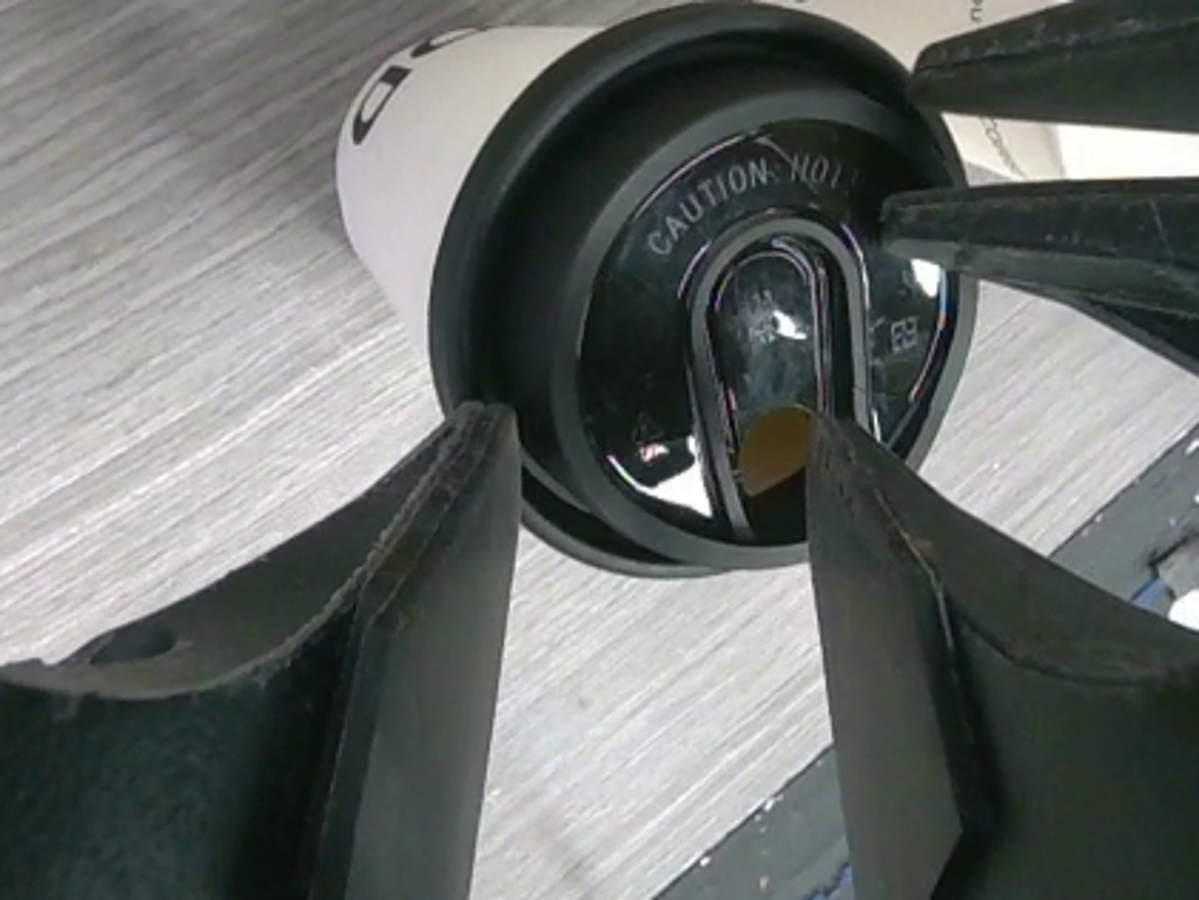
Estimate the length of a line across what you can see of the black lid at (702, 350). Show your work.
True size ≈ 7.9 cm
Endpoints: (702, 9), (702, 568)
Size in pixels = 568 − 9 = 559 px
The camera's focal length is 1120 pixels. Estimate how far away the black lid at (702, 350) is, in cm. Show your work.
Depth = focal length × true size / size in pixels = 1120 × 7.9 / 559 = 15.8 cm
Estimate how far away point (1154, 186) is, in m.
0.129
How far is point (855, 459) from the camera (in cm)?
11.8
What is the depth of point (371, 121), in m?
0.219
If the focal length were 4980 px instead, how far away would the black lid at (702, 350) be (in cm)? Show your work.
Depth = focal length × true size / size in pixels = 4980 × 7.9 / 559 = 70.4 cm
